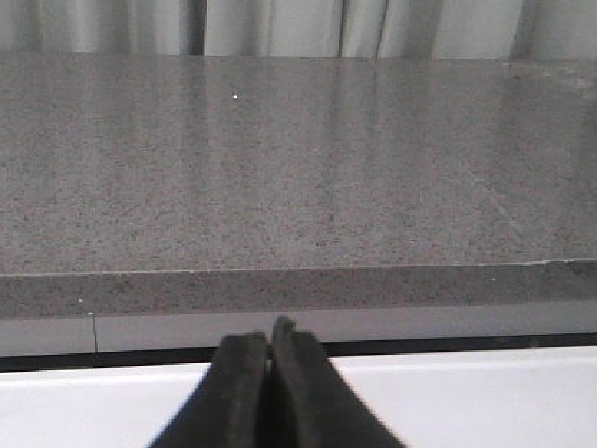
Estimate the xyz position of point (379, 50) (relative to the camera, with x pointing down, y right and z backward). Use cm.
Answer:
(-27.2, 12.7, -111.4)

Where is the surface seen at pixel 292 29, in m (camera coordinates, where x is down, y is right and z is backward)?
(-0.290, -0.010, -1.049)

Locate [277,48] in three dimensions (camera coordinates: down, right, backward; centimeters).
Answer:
(-26.6, -3.2, -106.4)

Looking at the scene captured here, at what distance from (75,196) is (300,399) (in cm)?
59.7

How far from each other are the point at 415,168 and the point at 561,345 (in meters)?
0.226

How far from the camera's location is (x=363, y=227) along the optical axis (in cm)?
63.6

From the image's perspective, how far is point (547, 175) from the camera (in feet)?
2.488

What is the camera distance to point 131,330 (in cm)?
58.2

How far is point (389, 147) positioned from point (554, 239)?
23.2cm

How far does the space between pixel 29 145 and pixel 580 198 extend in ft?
1.869

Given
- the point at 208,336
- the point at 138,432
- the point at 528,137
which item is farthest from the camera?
the point at 528,137

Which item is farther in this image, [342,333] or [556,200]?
[556,200]

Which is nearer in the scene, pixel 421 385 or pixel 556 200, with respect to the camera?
pixel 421 385

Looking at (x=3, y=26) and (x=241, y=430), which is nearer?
(x=241, y=430)

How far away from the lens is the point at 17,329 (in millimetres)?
559

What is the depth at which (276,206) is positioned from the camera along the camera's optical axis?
66.1 cm

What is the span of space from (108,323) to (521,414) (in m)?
0.342

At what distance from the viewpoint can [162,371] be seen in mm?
594

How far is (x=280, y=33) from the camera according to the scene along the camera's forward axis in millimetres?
1055

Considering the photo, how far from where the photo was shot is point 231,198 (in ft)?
2.184

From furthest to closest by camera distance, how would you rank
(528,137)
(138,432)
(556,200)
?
(528,137) → (556,200) → (138,432)

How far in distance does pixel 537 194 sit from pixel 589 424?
0.237 m

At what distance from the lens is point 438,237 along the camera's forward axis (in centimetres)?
62.9
